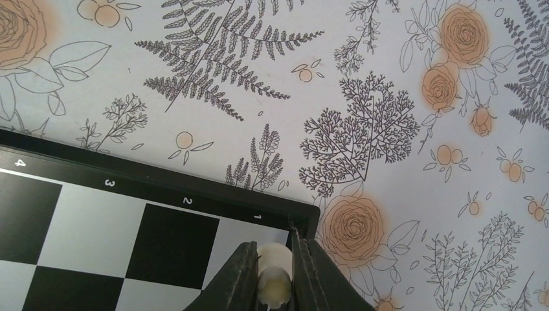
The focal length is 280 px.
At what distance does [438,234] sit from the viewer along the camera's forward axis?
173 mm

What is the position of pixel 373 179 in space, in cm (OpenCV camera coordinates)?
(5.7, 1.2, 16.2)

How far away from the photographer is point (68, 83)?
0.124m

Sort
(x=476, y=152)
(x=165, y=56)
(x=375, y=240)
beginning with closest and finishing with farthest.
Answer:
(x=165, y=56) → (x=375, y=240) → (x=476, y=152)

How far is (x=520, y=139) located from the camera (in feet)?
0.628

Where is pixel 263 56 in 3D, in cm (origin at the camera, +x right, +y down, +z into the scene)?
(-0.7, -5.4, 14.7)

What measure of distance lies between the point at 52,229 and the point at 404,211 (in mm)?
175

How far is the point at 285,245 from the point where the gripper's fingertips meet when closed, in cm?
3.6

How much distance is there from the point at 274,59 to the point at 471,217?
0.161m

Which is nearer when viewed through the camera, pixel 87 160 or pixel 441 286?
pixel 87 160

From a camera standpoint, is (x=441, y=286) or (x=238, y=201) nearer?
(x=238, y=201)

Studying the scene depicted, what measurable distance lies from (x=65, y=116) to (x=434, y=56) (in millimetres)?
206

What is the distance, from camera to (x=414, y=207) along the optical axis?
0.553 ft

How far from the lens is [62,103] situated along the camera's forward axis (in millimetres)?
123

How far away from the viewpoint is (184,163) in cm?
13.5

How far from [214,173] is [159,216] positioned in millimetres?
33

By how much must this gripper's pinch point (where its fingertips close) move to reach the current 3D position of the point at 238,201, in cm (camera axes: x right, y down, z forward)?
(-1.9, -1.4, 3.1)

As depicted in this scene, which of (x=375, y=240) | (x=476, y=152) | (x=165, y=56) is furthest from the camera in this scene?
(x=476, y=152)

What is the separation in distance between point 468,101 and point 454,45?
1.46 inches

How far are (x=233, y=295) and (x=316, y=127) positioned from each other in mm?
109

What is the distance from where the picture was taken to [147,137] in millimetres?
132

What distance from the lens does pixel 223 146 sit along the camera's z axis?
14.0 cm

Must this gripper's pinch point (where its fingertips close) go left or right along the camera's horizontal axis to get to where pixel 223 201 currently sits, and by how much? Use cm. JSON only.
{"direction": "left", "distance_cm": 2.5}

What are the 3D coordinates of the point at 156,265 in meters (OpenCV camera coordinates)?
(-0.050, 0.046, 0.117)

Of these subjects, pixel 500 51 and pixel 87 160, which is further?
pixel 500 51

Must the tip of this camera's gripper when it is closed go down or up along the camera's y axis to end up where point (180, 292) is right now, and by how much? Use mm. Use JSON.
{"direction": "down", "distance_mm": 24}

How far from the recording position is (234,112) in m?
0.142
